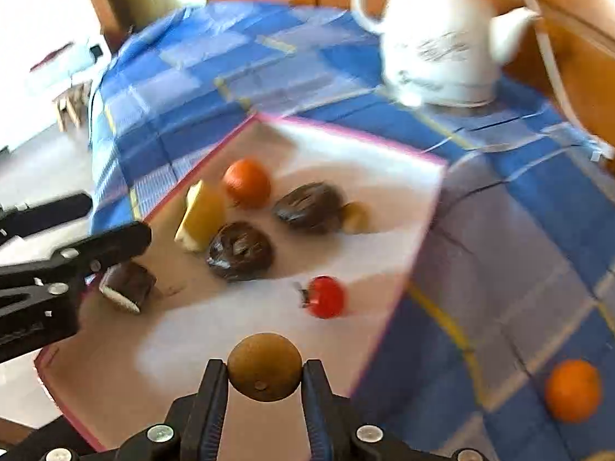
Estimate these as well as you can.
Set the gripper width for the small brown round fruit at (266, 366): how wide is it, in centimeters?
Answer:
2.7
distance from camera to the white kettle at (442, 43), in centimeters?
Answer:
25.1
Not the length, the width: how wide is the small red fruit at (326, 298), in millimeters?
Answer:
27
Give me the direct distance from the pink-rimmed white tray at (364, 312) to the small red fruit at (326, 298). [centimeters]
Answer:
3.2
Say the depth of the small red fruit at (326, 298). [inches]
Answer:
7.7
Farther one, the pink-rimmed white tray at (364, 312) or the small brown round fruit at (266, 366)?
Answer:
pink-rimmed white tray
